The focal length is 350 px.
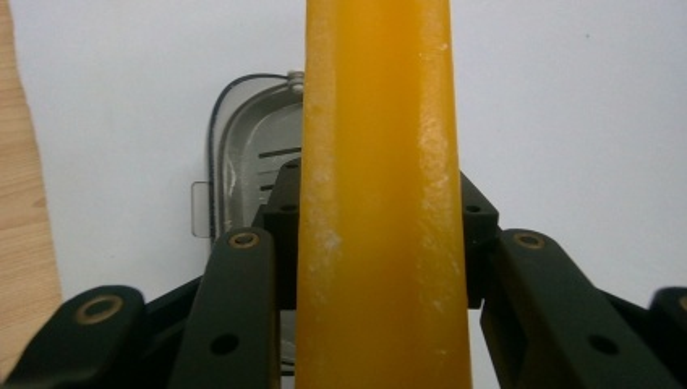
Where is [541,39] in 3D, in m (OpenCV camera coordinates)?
(0.138, -0.108, 0.244)

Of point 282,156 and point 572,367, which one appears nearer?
point 572,367

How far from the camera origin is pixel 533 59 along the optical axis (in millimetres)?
239

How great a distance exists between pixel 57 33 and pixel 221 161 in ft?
0.46

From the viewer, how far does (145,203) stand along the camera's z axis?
0.608 feet

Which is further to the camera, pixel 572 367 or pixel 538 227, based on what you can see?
pixel 538 227

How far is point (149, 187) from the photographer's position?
187mm

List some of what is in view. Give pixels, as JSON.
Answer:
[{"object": "clear plastic container", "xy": [247, 154]}, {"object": "yellow-orange sponge", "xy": [381, 195]}]

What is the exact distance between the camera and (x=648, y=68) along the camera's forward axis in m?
0.25

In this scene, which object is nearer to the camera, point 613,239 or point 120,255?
point 120,255

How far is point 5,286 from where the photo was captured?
0.18 metres

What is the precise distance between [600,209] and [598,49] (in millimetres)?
119

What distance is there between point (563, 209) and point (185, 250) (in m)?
0.22

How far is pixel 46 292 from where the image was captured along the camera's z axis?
0.599ft

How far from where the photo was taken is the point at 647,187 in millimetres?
228

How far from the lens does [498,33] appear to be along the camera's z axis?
240 mm

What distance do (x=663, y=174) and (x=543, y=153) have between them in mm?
86

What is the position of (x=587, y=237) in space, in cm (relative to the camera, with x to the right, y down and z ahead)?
(14.9, 2.6, 21.4)
